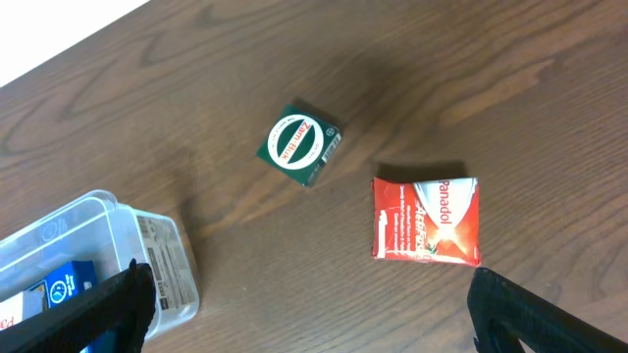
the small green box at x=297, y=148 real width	2.5 in
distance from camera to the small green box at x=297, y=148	12.1 in
